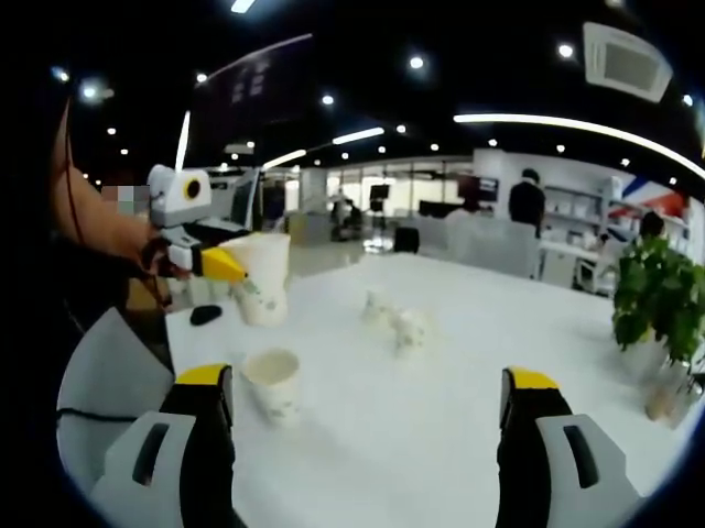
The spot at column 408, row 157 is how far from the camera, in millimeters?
Approximately 5496 millimeters
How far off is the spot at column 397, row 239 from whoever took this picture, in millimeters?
Approximately 4737 millimeters
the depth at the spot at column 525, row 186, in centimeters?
Approximately 188 centimeters
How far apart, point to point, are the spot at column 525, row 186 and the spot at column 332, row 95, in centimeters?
Approximately 286 centimeters
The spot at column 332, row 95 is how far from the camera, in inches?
Approximately 107 inches
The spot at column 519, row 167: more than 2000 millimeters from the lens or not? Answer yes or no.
Yes
